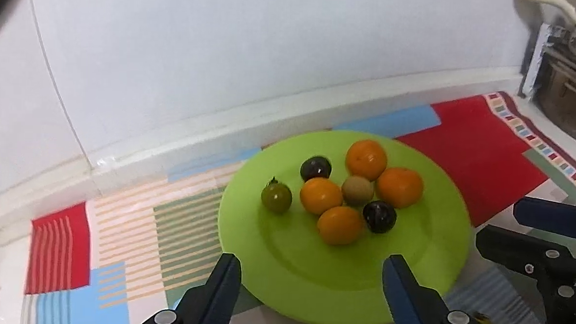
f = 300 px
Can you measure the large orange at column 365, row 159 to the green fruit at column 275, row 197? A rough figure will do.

approx. 9 centimeters

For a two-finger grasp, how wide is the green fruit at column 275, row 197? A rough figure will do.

approx. 3 centimeters

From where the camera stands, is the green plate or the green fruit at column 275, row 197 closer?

the green plate

